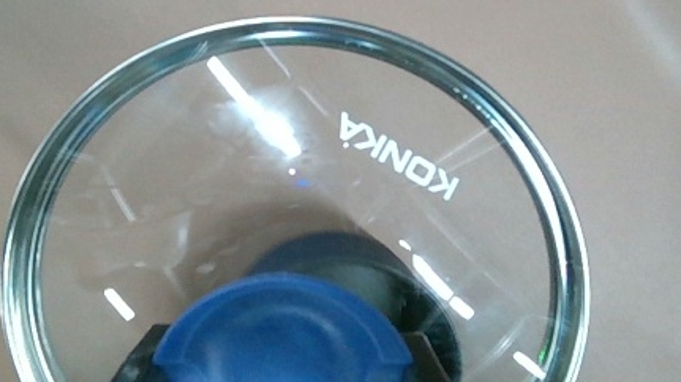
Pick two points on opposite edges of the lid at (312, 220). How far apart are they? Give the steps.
Real size ≈ 16.8 cm
Endpoints: (13, 205), (578, 234)
Size in the image = √((578 − 13)² + (234 − 205)²) = 566 px
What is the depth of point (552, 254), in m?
0.188
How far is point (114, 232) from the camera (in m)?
0.213
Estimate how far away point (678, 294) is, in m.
0.516
